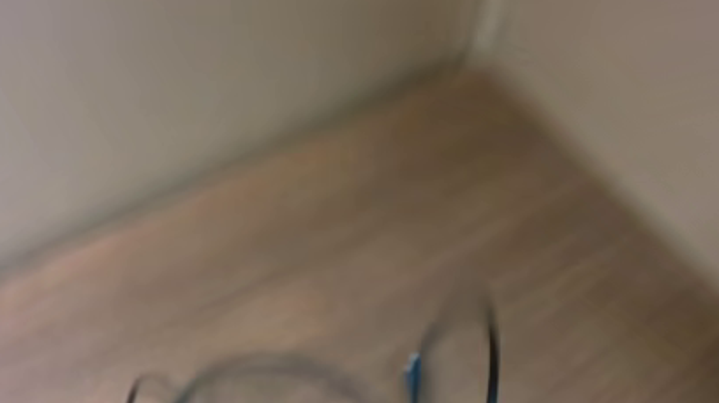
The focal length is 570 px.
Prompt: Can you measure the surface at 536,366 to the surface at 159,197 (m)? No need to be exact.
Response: 0.37 m

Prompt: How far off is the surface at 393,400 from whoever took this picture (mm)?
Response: 443 mm

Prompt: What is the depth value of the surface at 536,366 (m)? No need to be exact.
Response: 0.46 m

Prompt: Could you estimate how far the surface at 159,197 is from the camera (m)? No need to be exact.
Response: 0.56 m

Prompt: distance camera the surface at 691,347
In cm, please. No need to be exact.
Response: 47 cm

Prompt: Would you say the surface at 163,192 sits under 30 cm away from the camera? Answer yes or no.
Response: No

